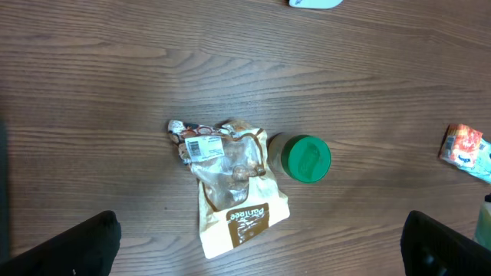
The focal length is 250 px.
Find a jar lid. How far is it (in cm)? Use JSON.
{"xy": [305, 153], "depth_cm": 34.1}
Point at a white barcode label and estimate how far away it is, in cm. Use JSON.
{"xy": [203, 146], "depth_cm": 34.6}
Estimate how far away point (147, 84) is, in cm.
36.1
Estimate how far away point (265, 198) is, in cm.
38.5
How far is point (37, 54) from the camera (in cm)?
32.5
